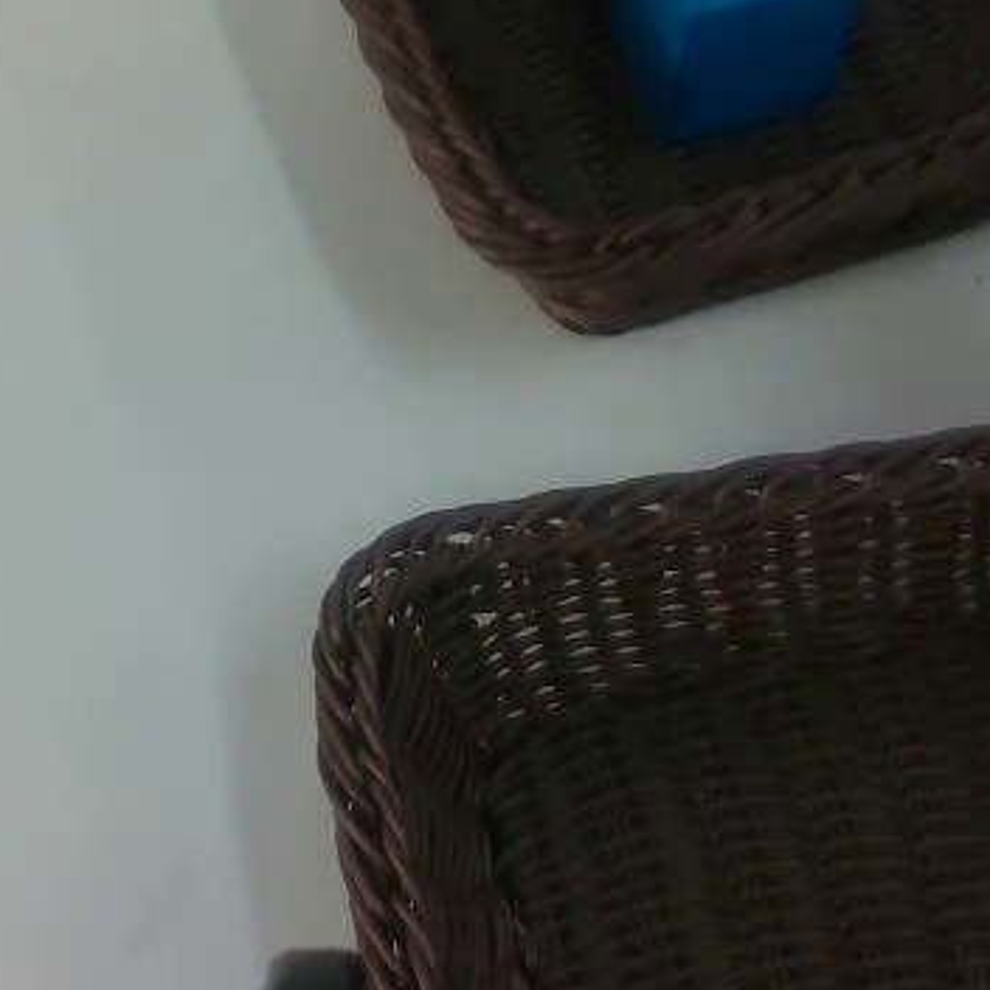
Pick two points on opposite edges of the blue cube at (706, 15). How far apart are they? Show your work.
Physical span ~ 6.6 cm
Endpoints: (617, 15), (853, 15)
Span in the image = 853 - 617 = 236 px
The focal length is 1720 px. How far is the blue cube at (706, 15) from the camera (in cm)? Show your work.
Distance = focal length * physical span / span in the image = 1720 * 6.6 / 236 = 48.1 cm
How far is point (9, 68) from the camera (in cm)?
54.3
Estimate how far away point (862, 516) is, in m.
0.398
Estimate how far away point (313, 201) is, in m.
0.516
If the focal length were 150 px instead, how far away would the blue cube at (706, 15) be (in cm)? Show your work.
Distance = focal length * physical span / span in the image = 150 * 6.6 / 236 = 4.2 cm
